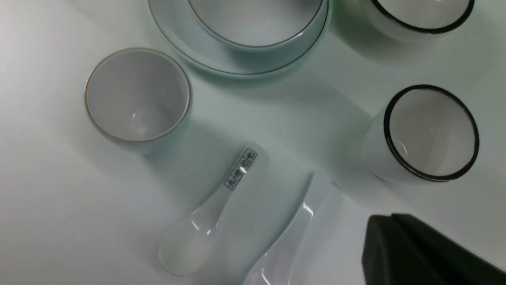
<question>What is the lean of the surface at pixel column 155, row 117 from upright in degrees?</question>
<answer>Approx. 89 deg.</answer>
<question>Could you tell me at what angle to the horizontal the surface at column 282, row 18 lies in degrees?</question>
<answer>Approx. 11 deg.</answer>
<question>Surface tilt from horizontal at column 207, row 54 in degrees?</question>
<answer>Approx. 8 deg.</answer>
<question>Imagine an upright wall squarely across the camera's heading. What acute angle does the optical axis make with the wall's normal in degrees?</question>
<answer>Approx. 72 deg.</answer>
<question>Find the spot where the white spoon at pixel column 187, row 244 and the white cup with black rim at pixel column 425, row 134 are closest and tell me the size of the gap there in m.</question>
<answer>Approx. 0.084 m.</answer>
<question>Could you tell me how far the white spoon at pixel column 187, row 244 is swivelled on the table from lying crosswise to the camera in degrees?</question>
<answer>Approx. 55 deg.</answer>
